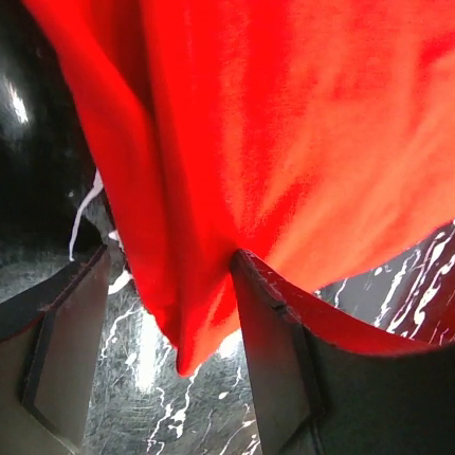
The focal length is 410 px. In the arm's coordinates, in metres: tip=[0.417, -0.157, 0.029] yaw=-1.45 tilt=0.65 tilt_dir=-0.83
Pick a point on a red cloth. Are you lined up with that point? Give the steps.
Red cloth: pixel (299, 106)
Going straight down, the gripper lands at: (170, 258)
Gap right in the picture ≈ 0.056 m
Gap up in the picture ≈ 0.048 m
Picture right, in the arm's axes = (cos(yaw), sin(yaw)) = (cos(-1.45), sin(-1.45)) = (0.121, -0.993)
Picture up, in the arm's axes = (-sin(yaw), cos(yaw)) = (0.993, 0.121)
Move = gap right × picture right + gap up × picture up = 0.056 × (0.121, -0.993) + 0.048 × (0.993, 0.121) = (0.054, -0.050) m
New position = tip + move = (0.417, -0.157) + (0.054, -0.050) = (0.471, -0.207) m
Length of the move = √(0.054² + (-0.050)²) = 0.074 m
Lined up (within 0.02 m)? 0.074 ≥ 0.02, so no
